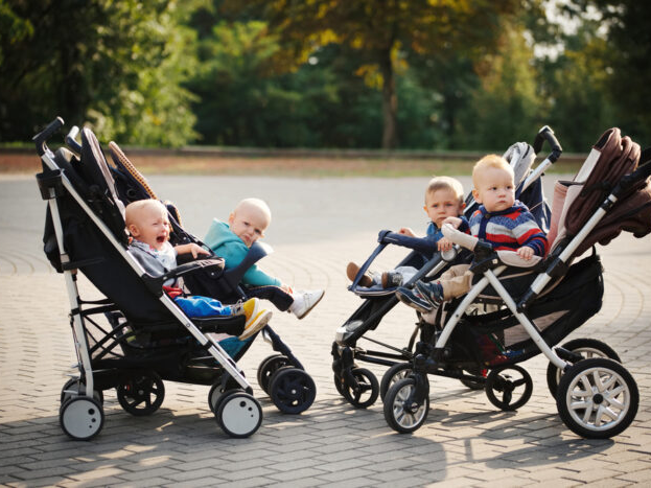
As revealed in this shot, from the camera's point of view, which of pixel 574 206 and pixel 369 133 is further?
pixel 369 133

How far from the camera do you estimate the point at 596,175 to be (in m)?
4.82

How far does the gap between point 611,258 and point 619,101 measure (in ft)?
61.7

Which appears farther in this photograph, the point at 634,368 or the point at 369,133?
the point at 369,133

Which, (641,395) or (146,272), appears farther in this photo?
(641,395)

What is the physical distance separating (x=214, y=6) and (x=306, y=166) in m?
27.8

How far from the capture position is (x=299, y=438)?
480 centimetres

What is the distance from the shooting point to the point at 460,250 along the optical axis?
16.8 feet

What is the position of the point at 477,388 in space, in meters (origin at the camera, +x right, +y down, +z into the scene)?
(0.96, 0.92, 5.78)

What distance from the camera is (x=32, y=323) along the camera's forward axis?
7638 millimetres

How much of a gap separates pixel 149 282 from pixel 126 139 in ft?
113

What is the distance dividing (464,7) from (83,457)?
33458 mm

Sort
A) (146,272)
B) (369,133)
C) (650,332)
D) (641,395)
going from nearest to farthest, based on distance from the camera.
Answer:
(146,272)
(641,395)
(650,332)
(369,133)

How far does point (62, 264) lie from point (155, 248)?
0.53 metres

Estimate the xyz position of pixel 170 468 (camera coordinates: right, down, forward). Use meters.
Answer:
(-0.73, 1.07, 4.32)

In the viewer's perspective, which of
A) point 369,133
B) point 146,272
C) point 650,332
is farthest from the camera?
point 369,133

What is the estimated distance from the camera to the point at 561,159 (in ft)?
102

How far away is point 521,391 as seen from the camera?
5710 millimetres

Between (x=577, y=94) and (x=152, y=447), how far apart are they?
35.3 meters

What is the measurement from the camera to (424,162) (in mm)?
31654

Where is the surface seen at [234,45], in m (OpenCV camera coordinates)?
(-4.89, -10.68, 48.94)

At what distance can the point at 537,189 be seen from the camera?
567 cm

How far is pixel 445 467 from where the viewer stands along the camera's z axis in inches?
171
